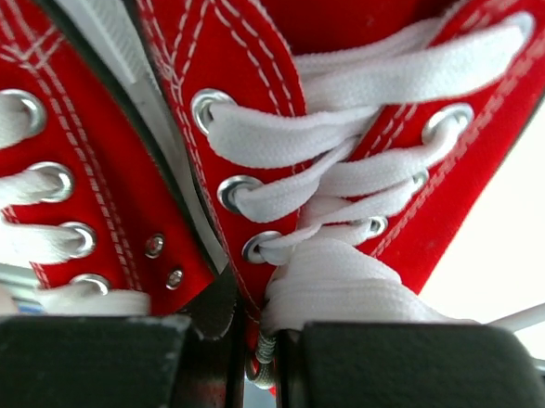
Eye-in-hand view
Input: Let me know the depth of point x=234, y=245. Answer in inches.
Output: Roughly 3.6 inches from the viewpoint.
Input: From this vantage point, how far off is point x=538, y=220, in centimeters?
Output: About 14.2 centimeters.
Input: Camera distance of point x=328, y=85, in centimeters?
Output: Close to 8.4 centimeters.
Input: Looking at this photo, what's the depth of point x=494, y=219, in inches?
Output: I'd estimate 5.7 inches.
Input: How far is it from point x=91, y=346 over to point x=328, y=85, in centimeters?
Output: Approximately 7.2 centimeters.
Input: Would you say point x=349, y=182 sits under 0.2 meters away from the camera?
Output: Yes
